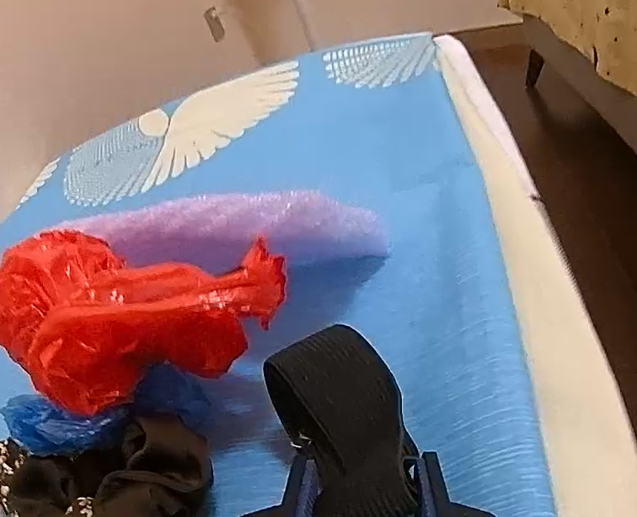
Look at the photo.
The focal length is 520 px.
camera depth of the purple foam sheet at 247,223 (cm)	15.8
the spot at 381,338 depth estimate (cm)	18.1
farther target (the dark floral cloth at 109,494, the spot at 319,290)	spot at 319,290
